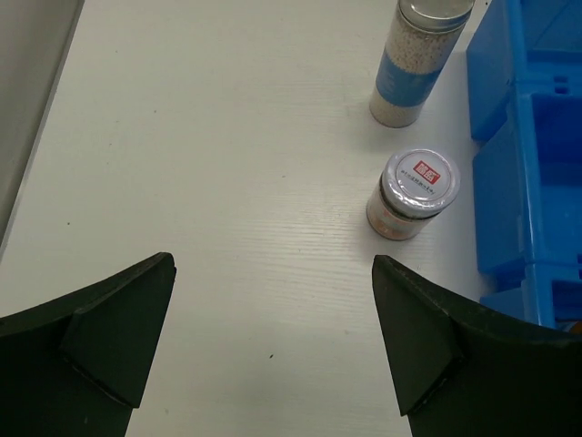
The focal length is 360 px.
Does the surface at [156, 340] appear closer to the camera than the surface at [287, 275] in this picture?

Yes.

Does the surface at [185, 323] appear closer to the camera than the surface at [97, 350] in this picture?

No.

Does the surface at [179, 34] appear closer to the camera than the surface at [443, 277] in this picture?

No.

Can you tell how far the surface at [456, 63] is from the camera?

43.2 centimetres.

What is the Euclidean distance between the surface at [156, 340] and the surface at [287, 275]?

24.0 centimetres.

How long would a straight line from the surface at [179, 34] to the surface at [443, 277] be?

44.3 centimetres.

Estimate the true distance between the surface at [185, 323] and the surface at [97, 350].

28.0 centimetres.

